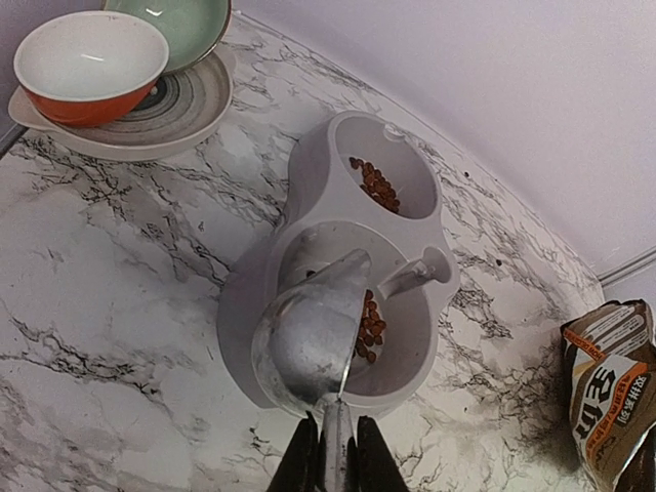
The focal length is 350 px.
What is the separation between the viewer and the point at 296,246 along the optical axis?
8.94 inches

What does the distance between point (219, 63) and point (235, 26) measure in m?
0.151

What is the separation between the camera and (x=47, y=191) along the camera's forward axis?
0.599 feet

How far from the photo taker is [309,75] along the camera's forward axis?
1.354ft

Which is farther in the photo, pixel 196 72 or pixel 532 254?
pixel 532 254

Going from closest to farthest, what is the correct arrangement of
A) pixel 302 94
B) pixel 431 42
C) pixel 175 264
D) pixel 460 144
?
pixel 175 264 → pixel 302 94 → pixel 431 42 → pixel 460 144

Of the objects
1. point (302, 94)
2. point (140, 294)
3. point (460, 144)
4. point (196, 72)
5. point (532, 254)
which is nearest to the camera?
point (140, 294)

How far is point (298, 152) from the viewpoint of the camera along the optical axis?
31.4cm

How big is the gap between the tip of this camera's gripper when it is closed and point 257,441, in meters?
0.129

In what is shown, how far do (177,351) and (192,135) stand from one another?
0.514 feet

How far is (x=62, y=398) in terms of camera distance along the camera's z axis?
5.57 inches

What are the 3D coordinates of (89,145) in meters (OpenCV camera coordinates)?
(-0.169, -0.075, 0.190)

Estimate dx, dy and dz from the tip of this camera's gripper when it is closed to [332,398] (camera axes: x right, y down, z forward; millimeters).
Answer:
(-2, -7, 11)

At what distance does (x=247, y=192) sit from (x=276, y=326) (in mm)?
187

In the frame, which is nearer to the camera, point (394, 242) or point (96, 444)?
point (96, 444)

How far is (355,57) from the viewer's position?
48.8 cm

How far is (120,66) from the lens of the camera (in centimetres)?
21.3

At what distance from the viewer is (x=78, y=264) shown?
0.179 m

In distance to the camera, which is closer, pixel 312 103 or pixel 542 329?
pixel 312 103

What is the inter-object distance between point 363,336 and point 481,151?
48.7 cm

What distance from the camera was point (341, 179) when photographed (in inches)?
10.45

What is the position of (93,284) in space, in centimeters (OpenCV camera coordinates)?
(-15.1, 2.0, 18.1)

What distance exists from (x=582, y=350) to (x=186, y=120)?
49.3cm

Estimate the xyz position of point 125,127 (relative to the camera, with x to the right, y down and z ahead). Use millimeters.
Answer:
(-164, -98, 226)

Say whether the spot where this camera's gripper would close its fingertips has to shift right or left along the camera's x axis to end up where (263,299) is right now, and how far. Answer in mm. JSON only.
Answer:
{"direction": "left", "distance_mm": 40}

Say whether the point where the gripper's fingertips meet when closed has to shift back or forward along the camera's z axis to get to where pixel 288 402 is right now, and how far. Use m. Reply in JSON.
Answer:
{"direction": "forward", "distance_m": 0.019}

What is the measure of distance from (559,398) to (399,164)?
40.1cm
